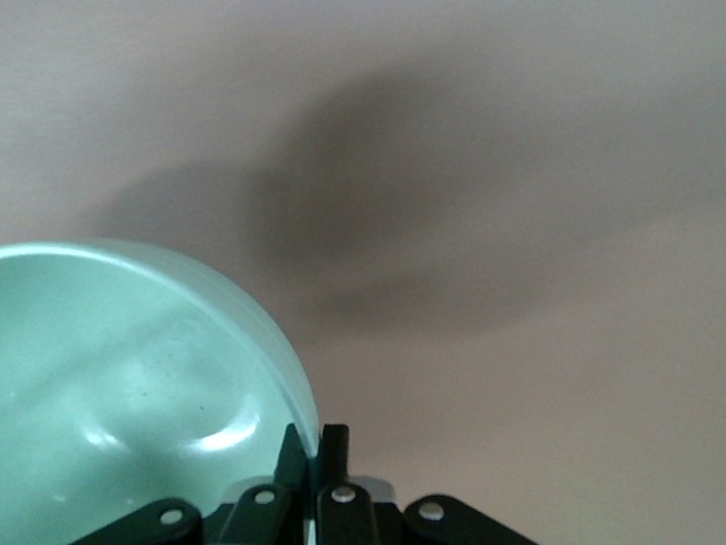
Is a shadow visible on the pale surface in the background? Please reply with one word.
Yes
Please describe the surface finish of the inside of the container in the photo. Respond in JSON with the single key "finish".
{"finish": "smooth and glossy"}
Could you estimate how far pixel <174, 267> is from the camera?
143 mm.
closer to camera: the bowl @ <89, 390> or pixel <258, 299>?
The bowl @ <89, 390>.
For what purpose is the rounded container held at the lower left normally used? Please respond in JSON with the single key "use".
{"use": "holding or serving food"}
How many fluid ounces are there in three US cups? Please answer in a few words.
24 US fluid ounces
